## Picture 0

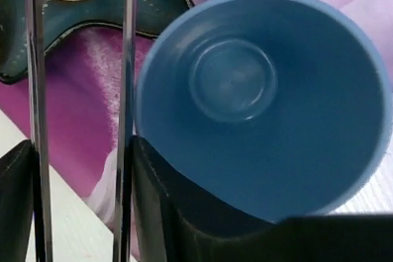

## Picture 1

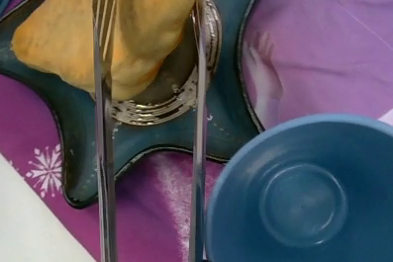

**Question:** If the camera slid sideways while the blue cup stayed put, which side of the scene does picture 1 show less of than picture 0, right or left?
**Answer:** Right.

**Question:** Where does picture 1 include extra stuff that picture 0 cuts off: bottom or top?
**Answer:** Top.

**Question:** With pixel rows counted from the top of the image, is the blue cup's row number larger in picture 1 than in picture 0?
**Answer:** Yes.

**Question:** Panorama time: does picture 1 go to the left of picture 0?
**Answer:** Yes.

